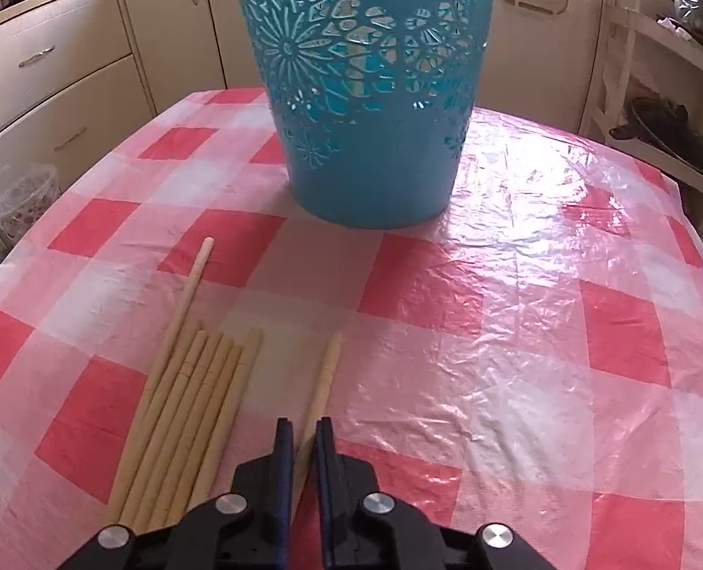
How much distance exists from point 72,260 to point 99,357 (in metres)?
0.091

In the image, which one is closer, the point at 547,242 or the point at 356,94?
the point at 356,94

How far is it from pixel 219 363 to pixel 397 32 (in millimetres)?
150

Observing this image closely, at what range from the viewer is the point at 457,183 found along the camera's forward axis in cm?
23.9

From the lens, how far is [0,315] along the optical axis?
159 millimetres

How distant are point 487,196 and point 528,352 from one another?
0.117 metres

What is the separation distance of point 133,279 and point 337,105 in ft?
0.446

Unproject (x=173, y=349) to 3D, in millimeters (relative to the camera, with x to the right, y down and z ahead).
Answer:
(-77, 27, 149)

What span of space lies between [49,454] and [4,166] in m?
1.084

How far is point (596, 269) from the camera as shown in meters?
0.186

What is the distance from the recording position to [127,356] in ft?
0.477

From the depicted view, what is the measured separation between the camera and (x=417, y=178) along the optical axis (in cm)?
18.3

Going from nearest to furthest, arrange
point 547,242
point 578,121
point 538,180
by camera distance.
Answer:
1. point 547,242
2. point 538,180
3. point 578,121

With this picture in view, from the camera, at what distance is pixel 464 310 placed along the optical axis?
16.5 cm

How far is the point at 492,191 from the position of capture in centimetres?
23.4

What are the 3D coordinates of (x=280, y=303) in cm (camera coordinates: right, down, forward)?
(-3.2, 0.8, 16.8)

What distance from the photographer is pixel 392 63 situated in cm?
13.2

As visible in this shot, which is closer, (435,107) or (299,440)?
(299,440)

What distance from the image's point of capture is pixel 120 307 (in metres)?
0.166

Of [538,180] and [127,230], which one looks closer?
[127,230]

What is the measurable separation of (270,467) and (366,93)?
141mm

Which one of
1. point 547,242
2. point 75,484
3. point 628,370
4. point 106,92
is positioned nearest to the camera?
point 75,484

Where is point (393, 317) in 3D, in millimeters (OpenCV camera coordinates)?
(18, 14, 163)
